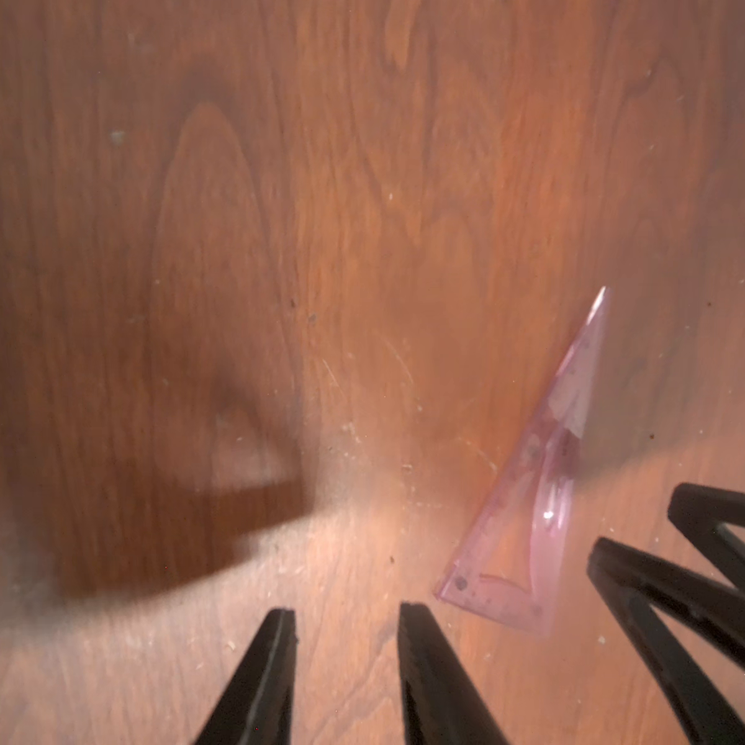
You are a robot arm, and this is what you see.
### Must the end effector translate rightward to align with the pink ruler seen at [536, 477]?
Yep

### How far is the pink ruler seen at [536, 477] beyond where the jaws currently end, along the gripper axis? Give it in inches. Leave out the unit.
2

